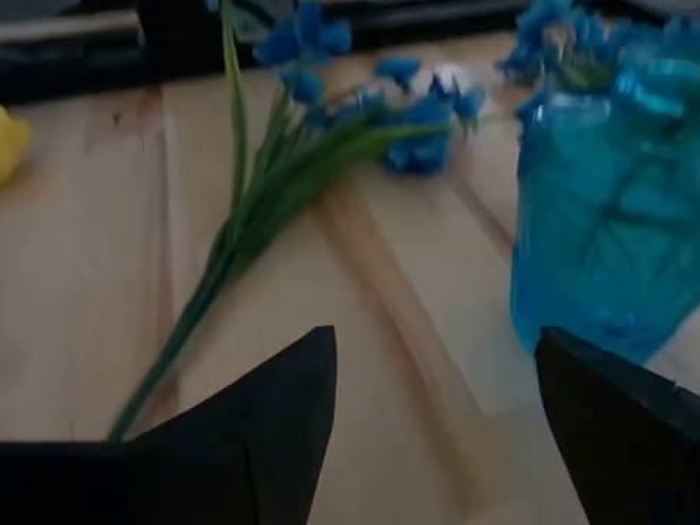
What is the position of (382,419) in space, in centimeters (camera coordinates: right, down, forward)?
(1.1, 5.0, 15.1)

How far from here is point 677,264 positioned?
11.1 cm

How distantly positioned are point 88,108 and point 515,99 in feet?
0.902

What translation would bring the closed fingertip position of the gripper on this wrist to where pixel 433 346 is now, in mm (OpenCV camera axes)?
(9, 11, 62)

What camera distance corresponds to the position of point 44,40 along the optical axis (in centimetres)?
35.6

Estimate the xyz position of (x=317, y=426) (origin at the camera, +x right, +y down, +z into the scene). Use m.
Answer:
(-0.006, 0.030, 0.087)

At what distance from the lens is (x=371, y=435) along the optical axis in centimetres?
14.8

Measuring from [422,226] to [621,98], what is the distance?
113 mm

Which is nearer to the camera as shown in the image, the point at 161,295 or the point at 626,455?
the point at 626,455

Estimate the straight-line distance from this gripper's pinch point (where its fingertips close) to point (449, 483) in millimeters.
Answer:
54

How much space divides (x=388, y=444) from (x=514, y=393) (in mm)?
45

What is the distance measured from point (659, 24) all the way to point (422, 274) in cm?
33.3

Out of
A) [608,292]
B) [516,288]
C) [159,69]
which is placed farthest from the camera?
[159,69]

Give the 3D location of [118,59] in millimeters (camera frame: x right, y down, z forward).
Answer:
(-153, -135, 331)

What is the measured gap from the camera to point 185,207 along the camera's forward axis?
23.9 cm

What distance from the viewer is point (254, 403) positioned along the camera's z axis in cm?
6.9

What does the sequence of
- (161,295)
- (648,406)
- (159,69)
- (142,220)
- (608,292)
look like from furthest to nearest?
(159,69) > (142,220) > (161,295) > (608,292) > (648,406)

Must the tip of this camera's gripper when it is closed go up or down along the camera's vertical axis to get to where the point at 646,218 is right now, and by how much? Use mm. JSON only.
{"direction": "up", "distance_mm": 30}

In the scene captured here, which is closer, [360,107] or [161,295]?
[161,295]

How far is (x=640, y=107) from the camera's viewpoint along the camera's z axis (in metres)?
0.108

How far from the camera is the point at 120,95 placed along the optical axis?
1.092ft

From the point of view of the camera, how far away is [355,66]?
0.345 metres

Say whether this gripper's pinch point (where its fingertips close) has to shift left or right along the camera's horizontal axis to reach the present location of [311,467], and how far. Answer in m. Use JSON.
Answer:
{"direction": "left", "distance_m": 0.028}

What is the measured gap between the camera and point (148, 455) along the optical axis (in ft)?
0.129

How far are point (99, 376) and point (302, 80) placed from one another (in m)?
0.176

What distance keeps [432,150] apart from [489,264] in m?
0.069

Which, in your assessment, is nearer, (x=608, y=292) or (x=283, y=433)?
(x=283, y=433)
